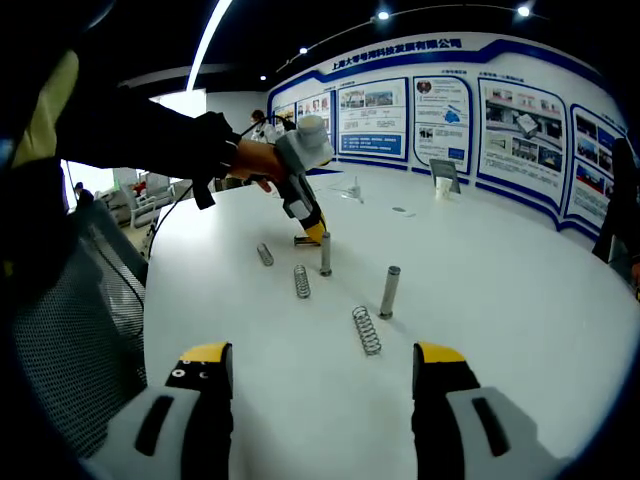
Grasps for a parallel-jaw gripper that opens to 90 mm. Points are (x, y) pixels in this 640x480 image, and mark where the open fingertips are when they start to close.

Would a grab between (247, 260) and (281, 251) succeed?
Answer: Yes

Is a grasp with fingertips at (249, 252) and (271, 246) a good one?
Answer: Yes

